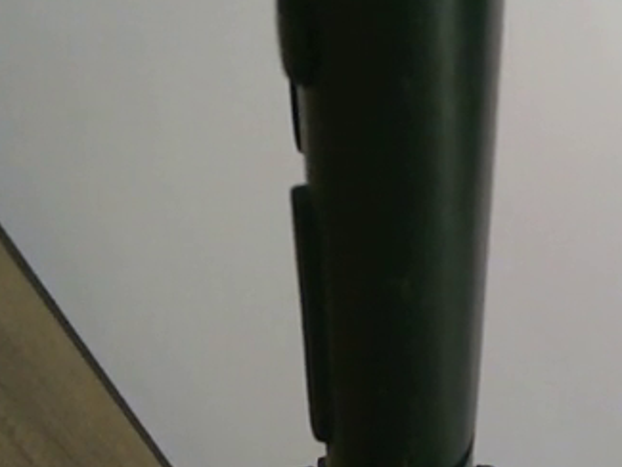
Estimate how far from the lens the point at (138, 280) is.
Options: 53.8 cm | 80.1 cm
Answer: 53.8 cm
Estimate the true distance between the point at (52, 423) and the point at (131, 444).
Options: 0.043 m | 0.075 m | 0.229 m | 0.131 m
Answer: 0.075 m
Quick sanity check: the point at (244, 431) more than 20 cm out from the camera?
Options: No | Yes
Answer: Yes
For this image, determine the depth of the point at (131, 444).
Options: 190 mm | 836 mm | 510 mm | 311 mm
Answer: 510 mm
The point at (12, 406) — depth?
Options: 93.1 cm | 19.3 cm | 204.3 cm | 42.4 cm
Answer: 42.4 cm
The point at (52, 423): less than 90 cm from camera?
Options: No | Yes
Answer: Yes
